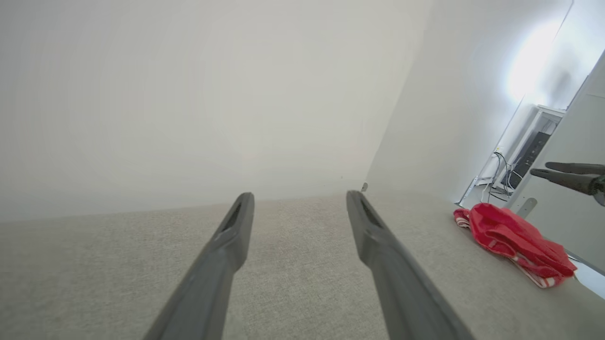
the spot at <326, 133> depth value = 55.3 cm
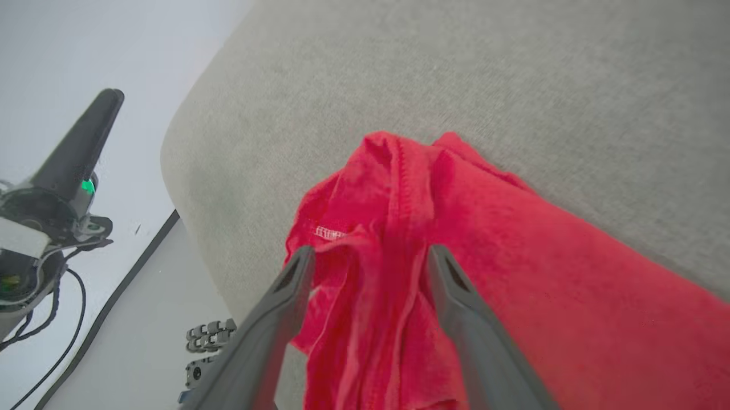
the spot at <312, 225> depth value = 15.1 cm
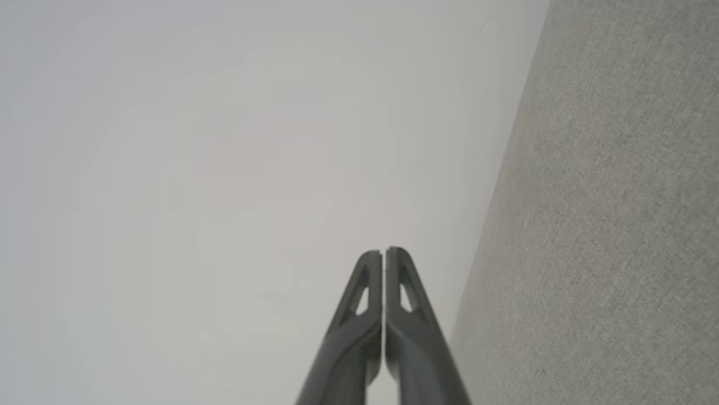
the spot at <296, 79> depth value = 49.6 cm
